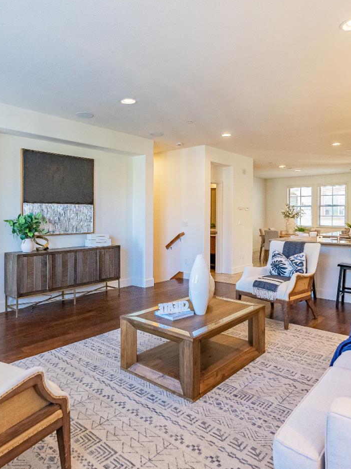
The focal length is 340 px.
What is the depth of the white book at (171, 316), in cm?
277.7
